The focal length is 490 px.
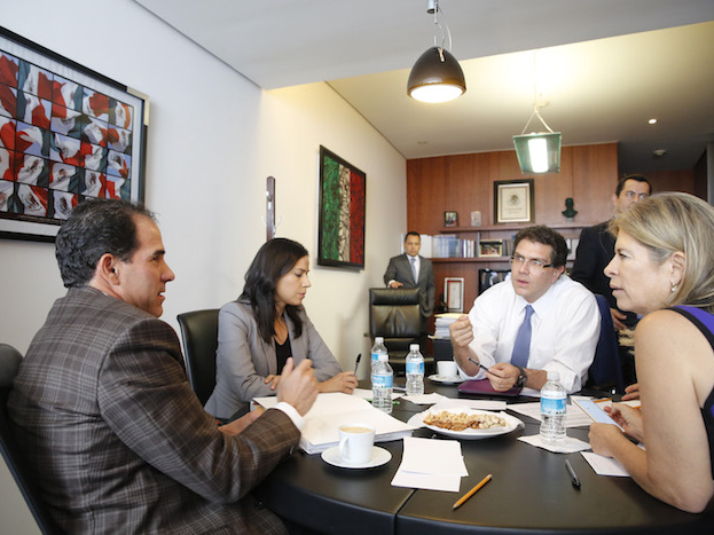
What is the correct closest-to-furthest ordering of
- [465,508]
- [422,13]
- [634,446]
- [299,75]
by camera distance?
[465,508] < [634,446] < [422,13] < [299,75]

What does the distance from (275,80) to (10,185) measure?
1.97m

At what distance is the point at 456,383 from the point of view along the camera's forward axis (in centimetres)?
203

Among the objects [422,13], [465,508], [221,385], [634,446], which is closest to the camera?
[465,508]

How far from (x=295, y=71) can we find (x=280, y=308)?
1.71m

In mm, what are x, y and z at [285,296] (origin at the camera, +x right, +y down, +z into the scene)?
(-325, 131, 2244)

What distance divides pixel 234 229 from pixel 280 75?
3.50 feet

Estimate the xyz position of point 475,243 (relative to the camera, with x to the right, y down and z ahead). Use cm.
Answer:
(161, -33, 683)

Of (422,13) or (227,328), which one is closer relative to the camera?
(227,328)

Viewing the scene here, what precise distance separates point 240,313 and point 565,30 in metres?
2.29

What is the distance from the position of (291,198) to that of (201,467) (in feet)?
10.2

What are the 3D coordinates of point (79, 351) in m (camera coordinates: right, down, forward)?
(-0.52, 0.16, 0.90)

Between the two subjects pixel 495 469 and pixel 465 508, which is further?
pixel 495 469

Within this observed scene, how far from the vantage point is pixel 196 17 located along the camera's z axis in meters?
2.51

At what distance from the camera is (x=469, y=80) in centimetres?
443

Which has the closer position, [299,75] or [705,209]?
[705,209]

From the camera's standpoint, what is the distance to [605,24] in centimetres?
268

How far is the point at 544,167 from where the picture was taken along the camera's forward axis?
4090mm

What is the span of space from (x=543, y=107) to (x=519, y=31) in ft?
8.68

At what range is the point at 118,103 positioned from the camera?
2.26 meters

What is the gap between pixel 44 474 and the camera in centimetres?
89

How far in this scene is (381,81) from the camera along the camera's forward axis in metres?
4.44

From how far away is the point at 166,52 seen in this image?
102 inches
